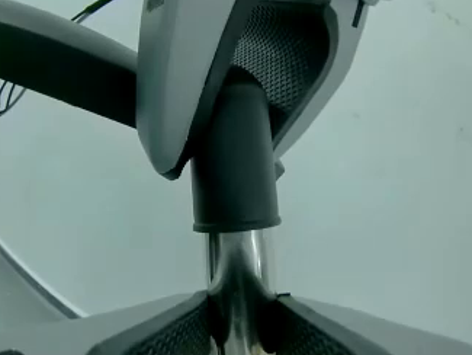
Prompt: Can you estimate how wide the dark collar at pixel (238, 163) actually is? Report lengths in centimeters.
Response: 4.0 centimeters

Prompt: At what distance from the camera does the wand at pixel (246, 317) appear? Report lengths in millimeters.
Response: 75 millimeters

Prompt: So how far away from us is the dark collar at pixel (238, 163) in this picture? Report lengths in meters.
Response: 0.105 meters

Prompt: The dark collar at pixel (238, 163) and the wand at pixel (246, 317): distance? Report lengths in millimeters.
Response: 67 millimeters

